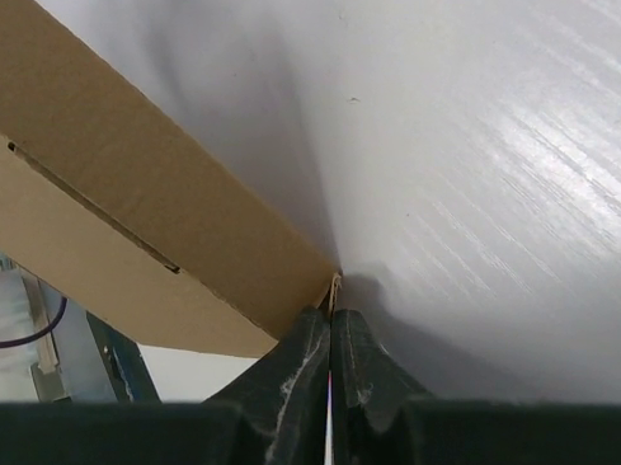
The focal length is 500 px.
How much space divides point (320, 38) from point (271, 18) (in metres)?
0.030

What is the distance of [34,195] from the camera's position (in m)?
0.154

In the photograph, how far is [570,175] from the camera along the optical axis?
3.73 inches

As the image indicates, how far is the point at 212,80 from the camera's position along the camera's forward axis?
21.6cm

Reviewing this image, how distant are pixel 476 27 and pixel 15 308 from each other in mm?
984

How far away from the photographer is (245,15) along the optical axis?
18.5cm

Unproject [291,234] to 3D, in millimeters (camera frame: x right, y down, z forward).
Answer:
(-6, 1, 152)

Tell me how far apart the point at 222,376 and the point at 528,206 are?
20.3 centimetres

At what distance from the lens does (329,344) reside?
114 millimetres

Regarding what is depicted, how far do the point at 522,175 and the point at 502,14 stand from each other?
0.110ft

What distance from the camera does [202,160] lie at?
0.463 ft

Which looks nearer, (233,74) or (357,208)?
(357,208)

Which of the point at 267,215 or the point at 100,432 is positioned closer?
the point at 100,432

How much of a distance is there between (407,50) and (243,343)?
10.8 cm

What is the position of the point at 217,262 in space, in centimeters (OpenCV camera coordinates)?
(-2.6, 0.9, 14.3)

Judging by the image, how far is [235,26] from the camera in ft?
0.630

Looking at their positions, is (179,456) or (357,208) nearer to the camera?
(179,456)

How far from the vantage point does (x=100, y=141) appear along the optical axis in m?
0.131

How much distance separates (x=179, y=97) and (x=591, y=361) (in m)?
0.213

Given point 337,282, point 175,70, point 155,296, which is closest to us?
point 337,282

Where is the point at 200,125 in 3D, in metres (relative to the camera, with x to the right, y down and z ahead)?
(-0.050, -0.049, 0.233)

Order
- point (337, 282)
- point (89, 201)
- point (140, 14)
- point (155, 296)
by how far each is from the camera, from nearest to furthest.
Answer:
point (89, 201) < point (337, 282) < point (155, 296) < point (140, 14)

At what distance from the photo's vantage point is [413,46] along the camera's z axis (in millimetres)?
123
